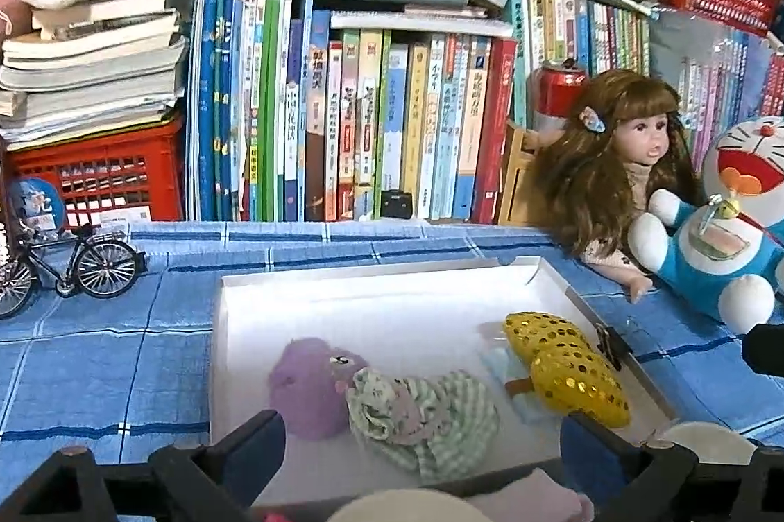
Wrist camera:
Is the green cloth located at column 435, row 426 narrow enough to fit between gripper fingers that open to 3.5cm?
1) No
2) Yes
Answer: 1
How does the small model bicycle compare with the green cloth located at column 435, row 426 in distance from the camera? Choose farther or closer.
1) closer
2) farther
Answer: 2
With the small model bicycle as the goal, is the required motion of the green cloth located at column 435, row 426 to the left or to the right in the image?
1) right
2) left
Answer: 2
